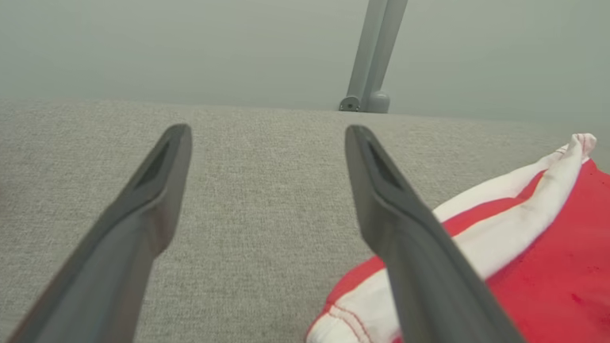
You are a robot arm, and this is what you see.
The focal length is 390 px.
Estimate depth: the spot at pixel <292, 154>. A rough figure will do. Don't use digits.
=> Thirty centimetres
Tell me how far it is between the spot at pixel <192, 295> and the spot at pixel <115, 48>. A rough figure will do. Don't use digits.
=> Fifty-one centimetres
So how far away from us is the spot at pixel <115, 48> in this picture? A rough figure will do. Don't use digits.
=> Fifty-six centimetres
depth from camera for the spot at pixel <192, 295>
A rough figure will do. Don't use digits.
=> Nineteen centimetres
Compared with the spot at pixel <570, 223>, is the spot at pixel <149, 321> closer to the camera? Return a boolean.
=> True
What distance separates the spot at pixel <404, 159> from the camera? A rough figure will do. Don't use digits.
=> Thirty-two centimetres
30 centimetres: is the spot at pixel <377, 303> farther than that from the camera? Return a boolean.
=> False
